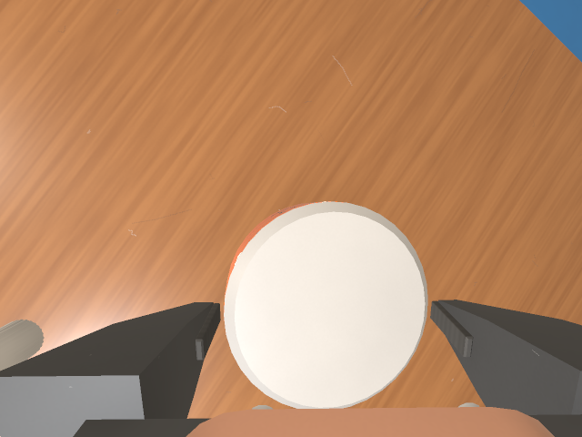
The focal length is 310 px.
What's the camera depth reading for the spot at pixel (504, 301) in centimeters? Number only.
17.4
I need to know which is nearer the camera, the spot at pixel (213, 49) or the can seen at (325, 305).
can seen at (325, 305)
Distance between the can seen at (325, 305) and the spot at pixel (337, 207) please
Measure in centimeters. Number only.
3.8
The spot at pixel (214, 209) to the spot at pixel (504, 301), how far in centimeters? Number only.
16.6
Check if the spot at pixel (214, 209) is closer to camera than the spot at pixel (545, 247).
yes
